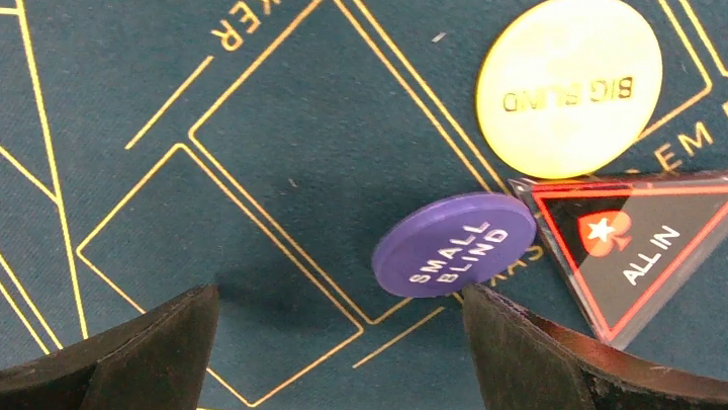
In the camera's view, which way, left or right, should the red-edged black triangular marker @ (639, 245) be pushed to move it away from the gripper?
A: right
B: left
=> A
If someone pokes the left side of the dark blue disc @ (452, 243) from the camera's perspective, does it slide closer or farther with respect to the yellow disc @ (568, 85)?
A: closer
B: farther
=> A
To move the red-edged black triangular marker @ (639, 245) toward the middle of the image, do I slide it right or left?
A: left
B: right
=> A
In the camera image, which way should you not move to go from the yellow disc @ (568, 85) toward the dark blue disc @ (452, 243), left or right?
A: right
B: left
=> A
